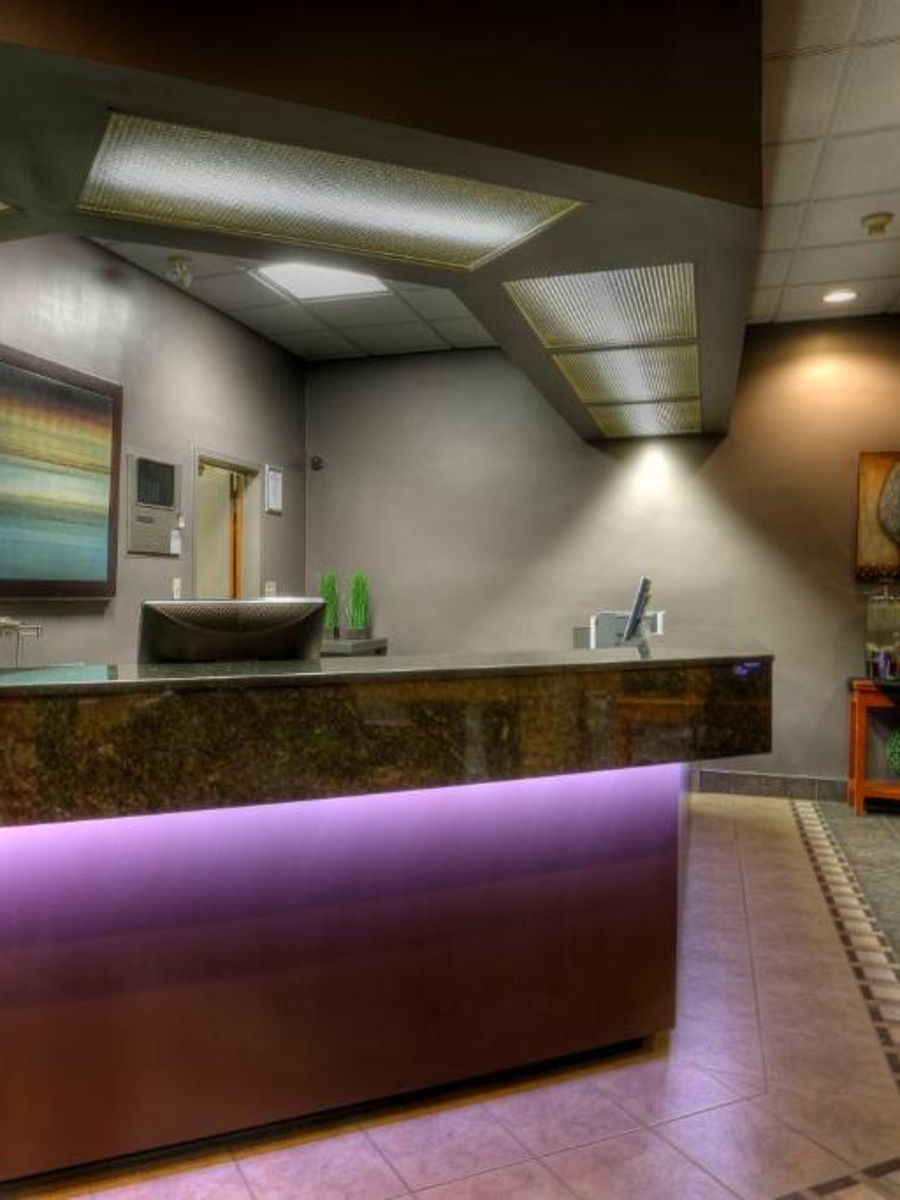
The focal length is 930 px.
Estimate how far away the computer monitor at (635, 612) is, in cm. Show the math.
Opposite edges: (648, 576), (627, 646)
True size ~ 28.5 cm
Size in the image = sqrt((648 - 627)**2 + (646 - 576)**2) = 73 px
Distance = focal length * true size / size in the image = 930 * 28.5 / 73 = 363.1 cm
